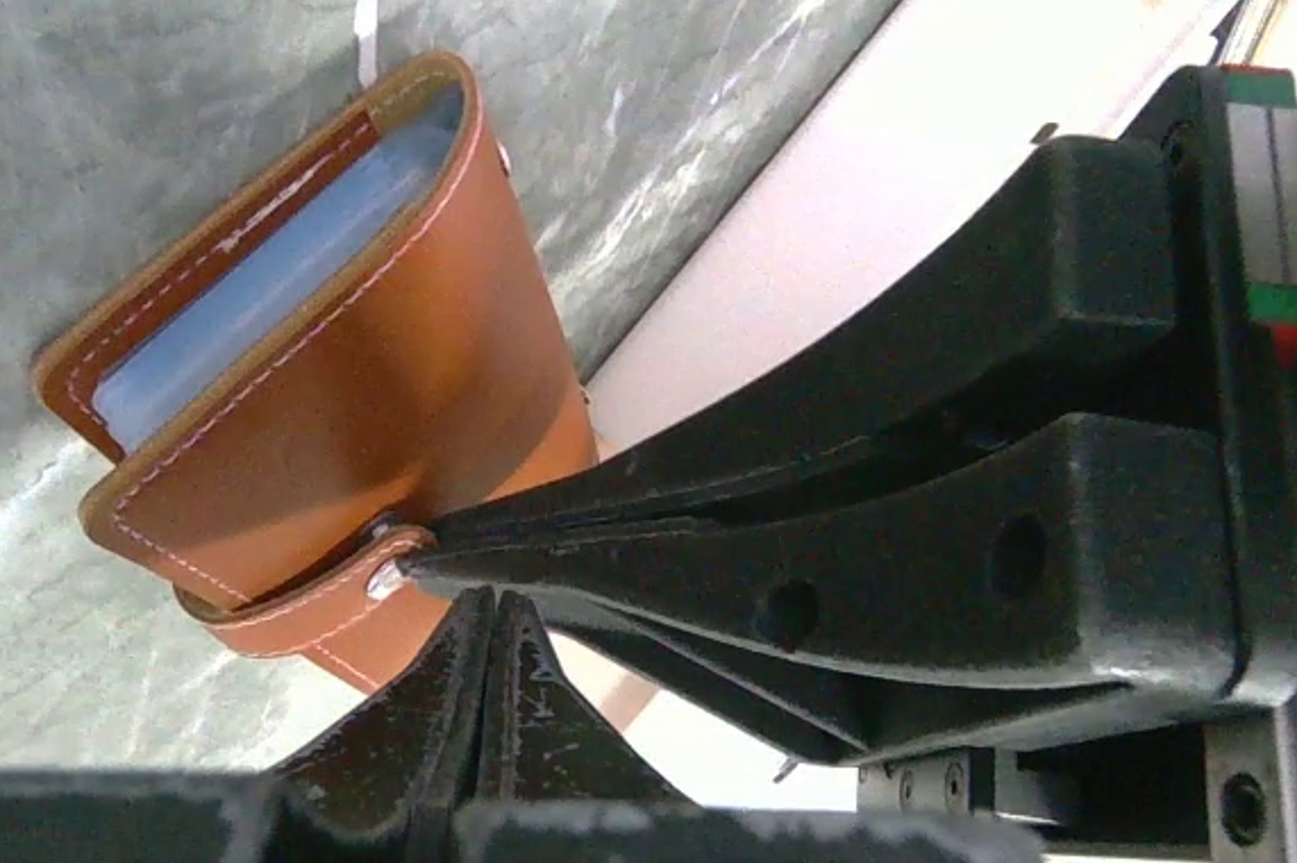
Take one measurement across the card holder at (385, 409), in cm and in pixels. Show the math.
Actual size ≈ 7.3 cm
Opposite edges: (148, 566), (535, 261)
Apparent size = √((535 - 148)² + (566 - 261)²) = 493 px
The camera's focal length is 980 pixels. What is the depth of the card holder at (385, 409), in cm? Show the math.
Distance = focal length · actual size / apparent size = 980 · 7.3 / 493 = 14.5 cm
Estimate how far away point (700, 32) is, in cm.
17.9
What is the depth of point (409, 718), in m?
0.09
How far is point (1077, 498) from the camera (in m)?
0.08
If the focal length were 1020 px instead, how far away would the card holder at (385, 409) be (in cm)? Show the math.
Distance = focal length · actual size / apparent size = 1020 · 7.3 / 493 = 15.1 cm
